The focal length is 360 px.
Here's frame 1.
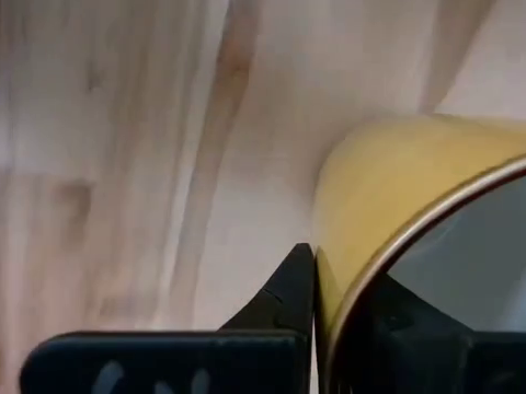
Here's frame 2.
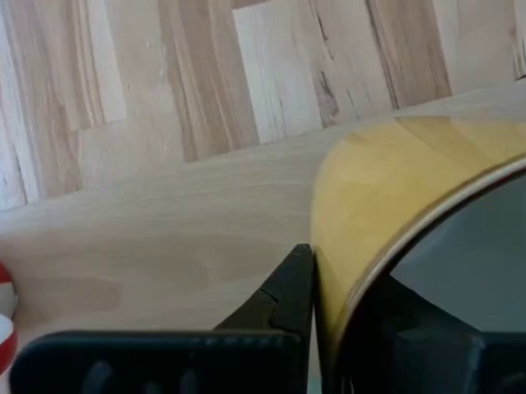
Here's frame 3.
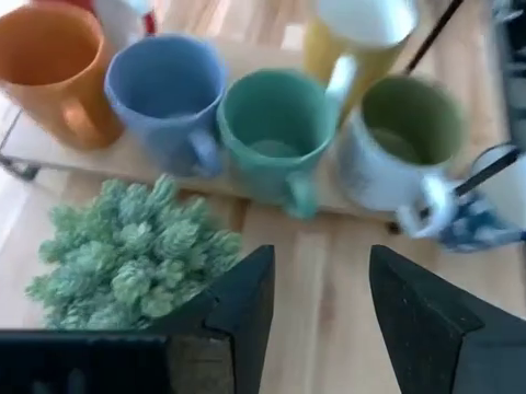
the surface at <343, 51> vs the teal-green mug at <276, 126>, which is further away The teal-green mug at <276, 126>.
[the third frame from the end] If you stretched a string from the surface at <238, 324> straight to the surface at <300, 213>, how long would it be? Approx. 12.7 cm.
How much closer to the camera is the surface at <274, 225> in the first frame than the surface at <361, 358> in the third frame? 14.1 cm.
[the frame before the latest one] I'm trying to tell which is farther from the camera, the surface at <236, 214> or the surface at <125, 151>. The surface at <125, 151>.
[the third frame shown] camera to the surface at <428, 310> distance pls Approx. 6.8 cm.
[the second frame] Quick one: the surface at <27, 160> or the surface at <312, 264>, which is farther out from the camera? The surface at <27, 160>.
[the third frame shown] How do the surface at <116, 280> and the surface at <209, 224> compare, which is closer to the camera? The surface at <116, 280>.
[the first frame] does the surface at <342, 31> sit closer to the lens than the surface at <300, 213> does Yes.
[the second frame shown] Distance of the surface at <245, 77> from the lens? Approx. 24.6 cm.
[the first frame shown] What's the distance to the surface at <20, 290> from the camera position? Approx. 18.7 cm.
